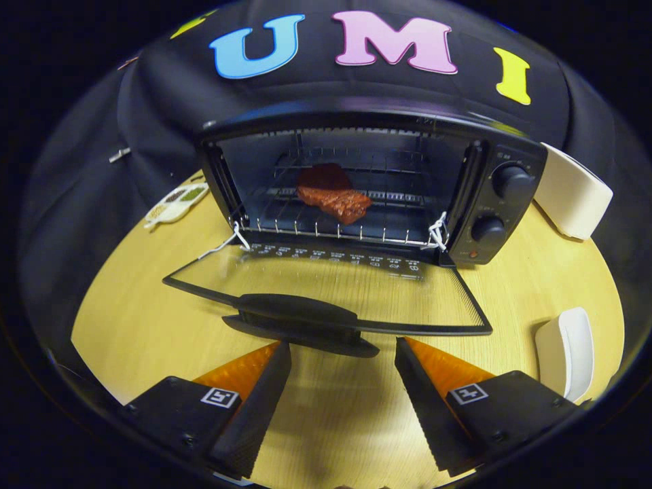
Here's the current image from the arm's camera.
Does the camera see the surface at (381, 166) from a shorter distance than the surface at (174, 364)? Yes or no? no
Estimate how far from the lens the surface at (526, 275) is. 21.8 cm
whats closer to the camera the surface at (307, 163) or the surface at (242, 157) the surface at (242, 157)
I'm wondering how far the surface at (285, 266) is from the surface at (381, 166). 26.0 cm
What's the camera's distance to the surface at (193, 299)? 25.8 cm
